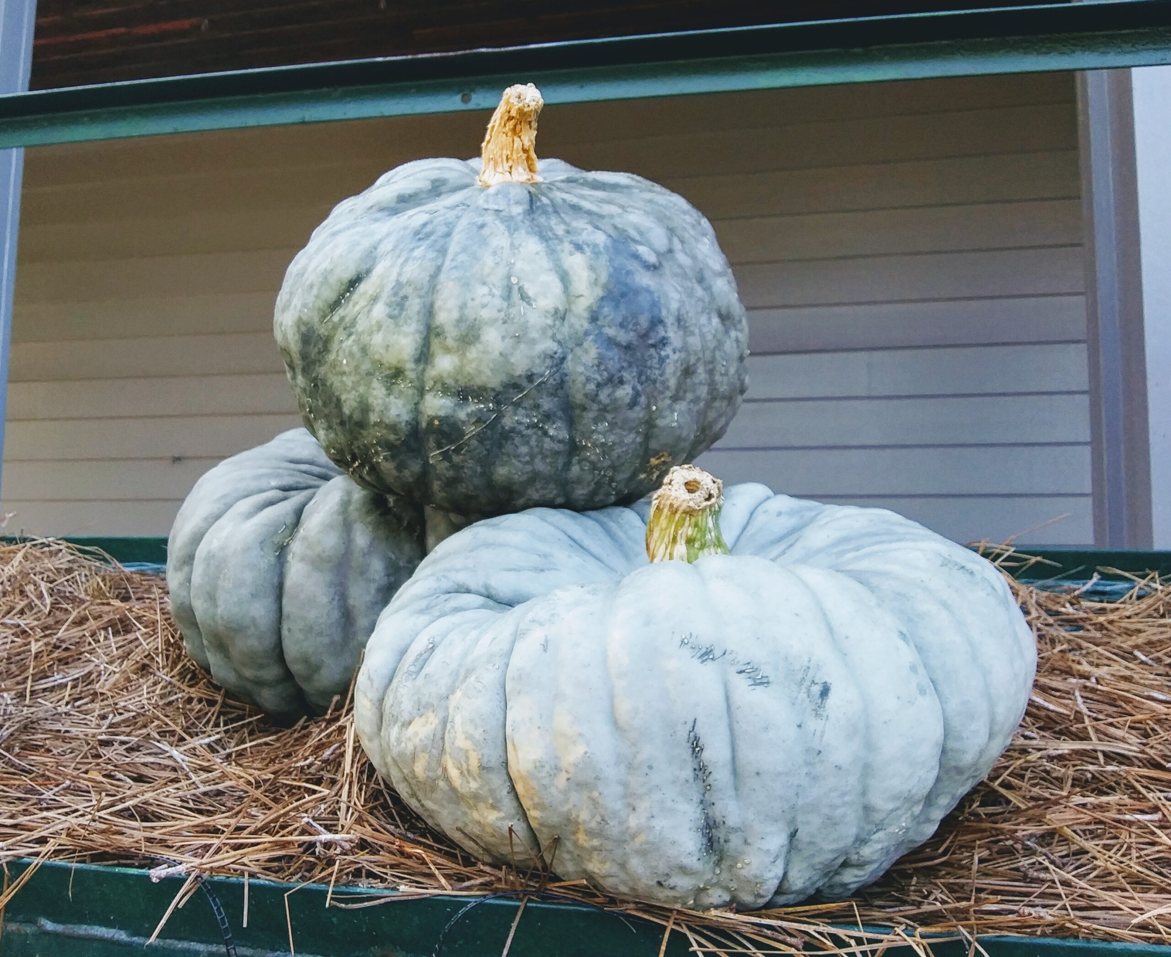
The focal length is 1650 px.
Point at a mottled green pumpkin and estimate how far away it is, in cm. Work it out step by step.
Pixel: (513, 331)
Edge pixels: (274, 325), (745, 335)
Apparent size = √((745 − 274)² + (335 − 325)²) = 471 px
Real size ≈ 27.9 cm
Distance from the camera = focal length × real size ÷ apparent size = 1650 × 27.9 ÷ 471 = 97.7 cm
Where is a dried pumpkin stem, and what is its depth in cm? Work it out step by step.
Pixel: (512, 138)
Edge pixels: (494, 185), (526, 83)
Apparent size = √((526 − 494)² + (185 − 83)²) = 107 px
Real size ≈ 6.8 cm
Distance from the camera = focal length × real size ÷ apparent size = 1650 × 6.8 ÷ 107 = 104.9 cm
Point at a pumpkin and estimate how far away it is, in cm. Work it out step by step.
Pixel: (697, 692)
Edge pixels: (355, 702), (1029, 683)
Apparent size = √((1029 − 355)² + (702 − 683)²) = 674 px
Real size ≈ 32.9 cm
Distance from the camera = focal length × real size ÷ apparent size = 1650 × 32.9 ÷ 674 = 80.5 cm
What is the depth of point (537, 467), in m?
0.971
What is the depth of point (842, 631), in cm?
80.2
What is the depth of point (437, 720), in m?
0.833
